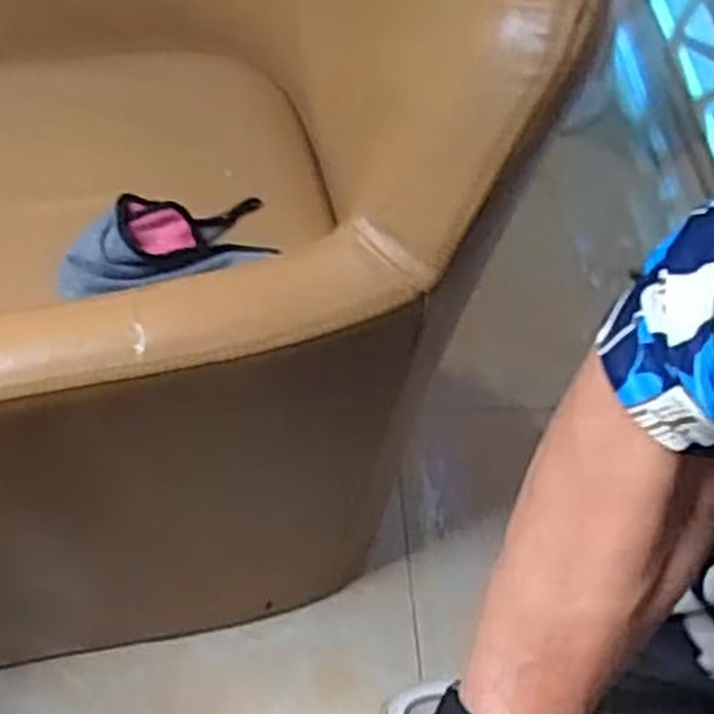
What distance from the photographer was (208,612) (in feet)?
3.47

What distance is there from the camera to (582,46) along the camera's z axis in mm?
532

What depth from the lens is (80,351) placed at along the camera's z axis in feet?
1.85

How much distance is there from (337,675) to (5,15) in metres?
0.84

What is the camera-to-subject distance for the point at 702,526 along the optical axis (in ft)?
1.15

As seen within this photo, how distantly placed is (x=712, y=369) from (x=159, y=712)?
2.974ft

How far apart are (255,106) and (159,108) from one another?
112 millimetres

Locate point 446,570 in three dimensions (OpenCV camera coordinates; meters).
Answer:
(0.105, 0.272, 1.174)

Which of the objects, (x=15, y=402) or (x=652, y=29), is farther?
(x=652, y=29)

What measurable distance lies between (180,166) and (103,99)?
3.93 inches

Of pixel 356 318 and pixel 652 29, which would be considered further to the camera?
pixel 652 29

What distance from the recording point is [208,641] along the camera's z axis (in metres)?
1.07

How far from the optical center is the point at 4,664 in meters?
0.98

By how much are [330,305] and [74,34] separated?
54.5 centimetres

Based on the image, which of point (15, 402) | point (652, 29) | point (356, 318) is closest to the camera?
point (15, 402)

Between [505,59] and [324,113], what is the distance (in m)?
0.37

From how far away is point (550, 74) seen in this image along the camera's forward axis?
0.53 m

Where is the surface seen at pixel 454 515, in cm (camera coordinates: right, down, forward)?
(11.8, 20.7, 121.1)

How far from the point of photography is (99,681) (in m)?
1.02

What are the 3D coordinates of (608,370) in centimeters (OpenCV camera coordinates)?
(8.5, 0.5, 34.1)

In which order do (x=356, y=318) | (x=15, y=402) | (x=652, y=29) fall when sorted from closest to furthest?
1. (x=15, y=402)
2. (x=356, y=318)
3. (x=652, y=29)

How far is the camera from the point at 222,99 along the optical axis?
2.989 ft
